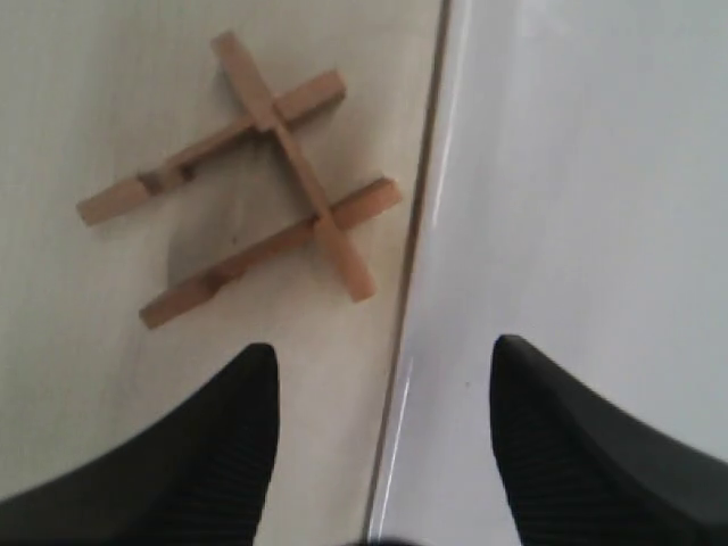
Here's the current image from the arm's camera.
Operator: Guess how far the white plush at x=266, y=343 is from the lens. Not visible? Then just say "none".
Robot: none
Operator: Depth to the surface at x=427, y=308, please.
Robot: roughly 17.0 cm
